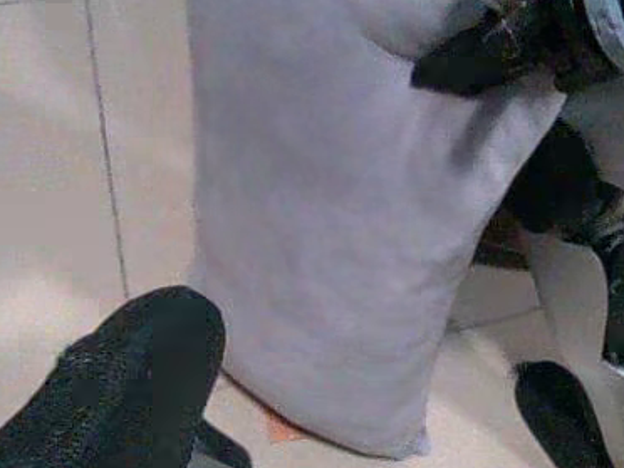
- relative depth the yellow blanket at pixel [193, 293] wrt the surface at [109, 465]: not in view
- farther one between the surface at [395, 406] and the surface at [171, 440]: the surface at [395, 406]
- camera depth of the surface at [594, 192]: 0.404 m
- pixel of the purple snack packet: not in frame
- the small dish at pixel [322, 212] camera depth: no small dish in view
